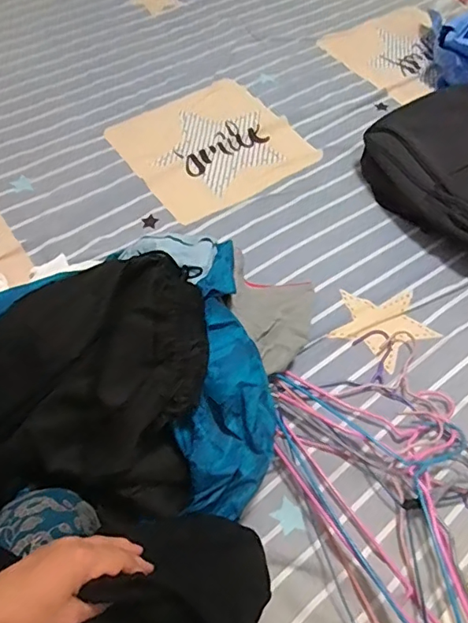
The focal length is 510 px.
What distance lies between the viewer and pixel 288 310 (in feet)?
2.69

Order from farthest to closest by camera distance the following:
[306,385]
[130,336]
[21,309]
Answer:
[306,385] > [21,309] > [130,336]

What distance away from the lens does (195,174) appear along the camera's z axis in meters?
1.01

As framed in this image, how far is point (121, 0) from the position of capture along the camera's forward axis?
136.0cm

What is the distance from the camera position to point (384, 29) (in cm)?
130.0

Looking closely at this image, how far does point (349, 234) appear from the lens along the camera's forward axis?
0.93 meters

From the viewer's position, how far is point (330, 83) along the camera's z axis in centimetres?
117.6

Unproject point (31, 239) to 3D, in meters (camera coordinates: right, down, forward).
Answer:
(-0.355, -0.127, 0.910)

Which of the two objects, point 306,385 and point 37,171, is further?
point 37,171

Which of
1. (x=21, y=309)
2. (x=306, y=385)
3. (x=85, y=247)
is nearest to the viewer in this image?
(x=21, y=309)

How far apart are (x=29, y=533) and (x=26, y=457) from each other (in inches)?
5.95

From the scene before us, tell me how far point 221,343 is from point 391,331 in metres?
0.30

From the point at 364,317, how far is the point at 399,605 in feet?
1.31

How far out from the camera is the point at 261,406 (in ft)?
2.09

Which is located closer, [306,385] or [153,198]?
[306,385]

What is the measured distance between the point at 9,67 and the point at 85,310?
0.86 m

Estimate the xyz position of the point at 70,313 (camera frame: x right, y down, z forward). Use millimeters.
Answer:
(-206, 3, 651)

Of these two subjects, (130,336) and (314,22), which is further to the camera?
(314,22)

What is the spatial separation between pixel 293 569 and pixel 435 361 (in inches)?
14.53

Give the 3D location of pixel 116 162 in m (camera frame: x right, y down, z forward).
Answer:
(-0.233, -0.294, 1.021)

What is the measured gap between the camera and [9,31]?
50.75 inches

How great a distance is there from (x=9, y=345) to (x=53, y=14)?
1.08 metres

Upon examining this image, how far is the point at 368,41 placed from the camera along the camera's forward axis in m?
1.27
